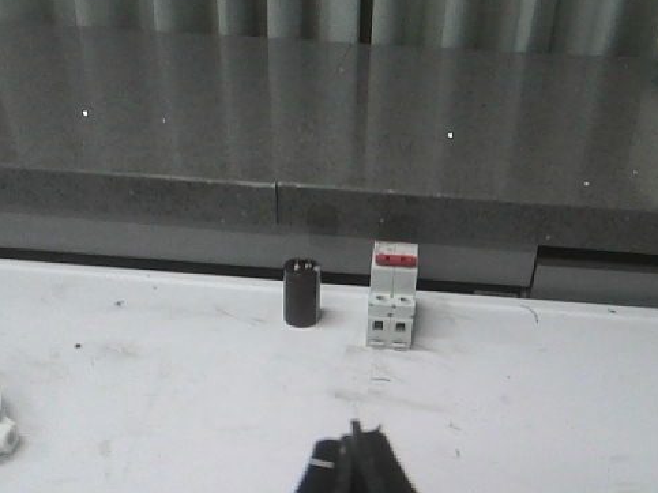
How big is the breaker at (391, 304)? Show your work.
Physical size ≈ 8.3 cm
Edges: (389, 346), (395, 242)
Size in pixels = √((395 - 389)² + (346 - 242)²) = 104 px
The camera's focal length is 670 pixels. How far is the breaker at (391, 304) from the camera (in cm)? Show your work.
Depth = focal length · physical size / size in pixels = 670 · 8.3 / 104 = 53.5 cm
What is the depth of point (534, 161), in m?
0.627
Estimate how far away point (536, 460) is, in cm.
43.0
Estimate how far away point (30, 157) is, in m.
0.591
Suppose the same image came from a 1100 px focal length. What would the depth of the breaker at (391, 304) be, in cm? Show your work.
Depth = focal length · physical size / size in pixels = 1100 · 8.3 / 104 = 87.8 cm
